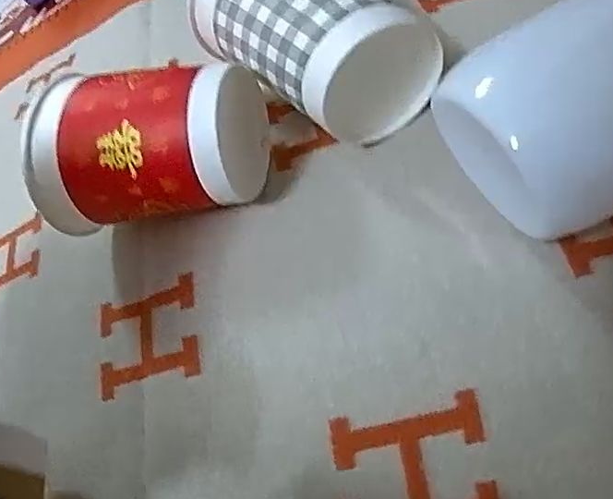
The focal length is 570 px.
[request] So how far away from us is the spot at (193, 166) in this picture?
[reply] 19 cm.
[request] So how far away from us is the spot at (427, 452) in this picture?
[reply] 15 cm.
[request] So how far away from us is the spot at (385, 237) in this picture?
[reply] 19 cm.
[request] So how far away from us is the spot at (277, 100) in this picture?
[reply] 24 cm.
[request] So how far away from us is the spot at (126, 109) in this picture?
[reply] 19 cm.
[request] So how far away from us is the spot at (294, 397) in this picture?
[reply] 17 cm.
